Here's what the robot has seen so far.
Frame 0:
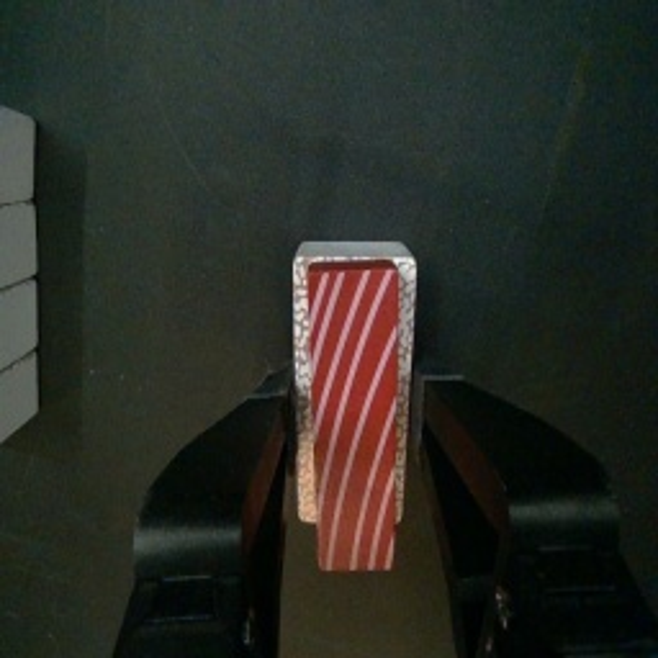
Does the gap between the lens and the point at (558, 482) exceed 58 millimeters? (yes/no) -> Yes
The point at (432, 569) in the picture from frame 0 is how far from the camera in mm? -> Around 170 millimeters
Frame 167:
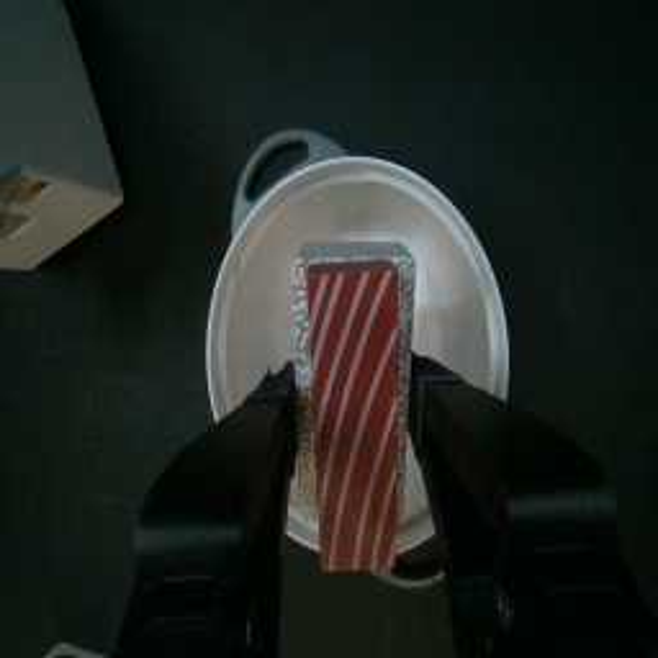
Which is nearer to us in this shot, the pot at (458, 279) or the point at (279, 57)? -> The pot at (458, 279)
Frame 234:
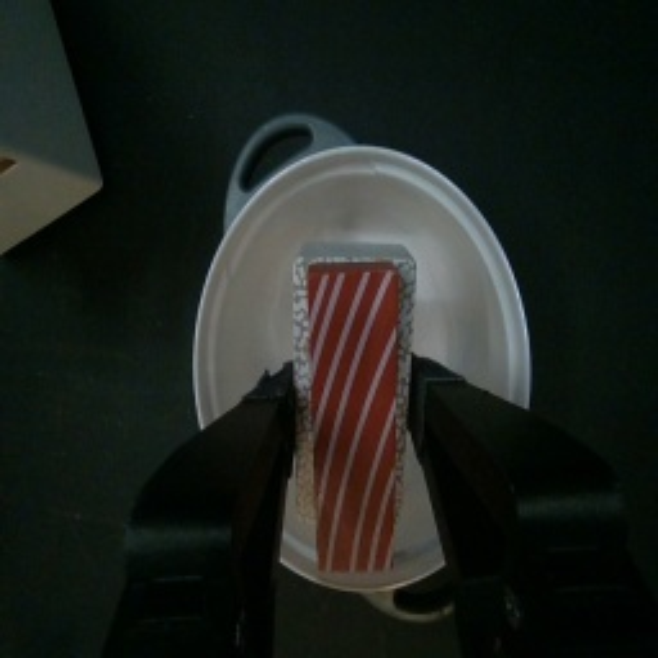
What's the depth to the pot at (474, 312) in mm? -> Around 155 millimeters
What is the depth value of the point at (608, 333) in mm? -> Around 177 millimeters
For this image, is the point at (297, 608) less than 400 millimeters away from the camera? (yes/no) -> Yes
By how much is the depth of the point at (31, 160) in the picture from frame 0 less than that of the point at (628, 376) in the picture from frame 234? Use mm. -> 32 millimeters
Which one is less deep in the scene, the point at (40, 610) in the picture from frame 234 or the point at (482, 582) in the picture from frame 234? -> The point at (482, 582) in the picture from frame 234
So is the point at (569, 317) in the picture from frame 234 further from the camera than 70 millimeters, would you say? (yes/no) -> Yes
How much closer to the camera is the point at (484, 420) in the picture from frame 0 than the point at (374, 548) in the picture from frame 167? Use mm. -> 33 millimeters
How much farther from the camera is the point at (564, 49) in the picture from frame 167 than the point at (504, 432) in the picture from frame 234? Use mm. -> 97 millimeters
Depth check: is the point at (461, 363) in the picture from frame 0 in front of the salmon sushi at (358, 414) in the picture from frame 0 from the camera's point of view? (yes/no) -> No
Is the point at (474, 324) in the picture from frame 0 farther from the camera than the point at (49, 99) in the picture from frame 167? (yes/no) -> No
